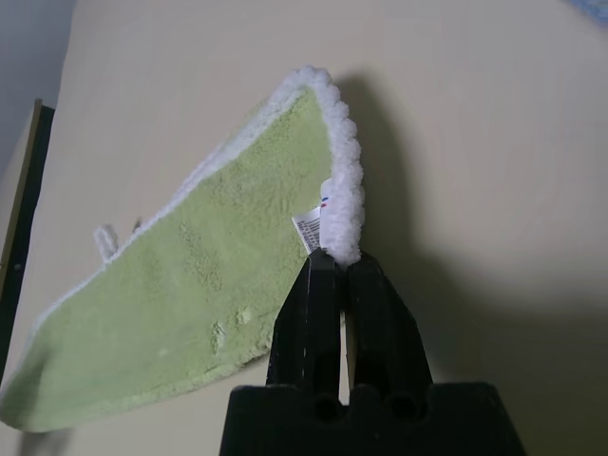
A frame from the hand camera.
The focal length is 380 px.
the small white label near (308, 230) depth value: 14.6 cm.
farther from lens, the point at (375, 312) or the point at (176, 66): The point at (176, 66).
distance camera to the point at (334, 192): 13.2 cm.
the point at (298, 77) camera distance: 17.1 cm.
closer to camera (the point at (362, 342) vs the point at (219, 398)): The point at (362, 342).
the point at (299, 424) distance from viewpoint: 6.1 cm.
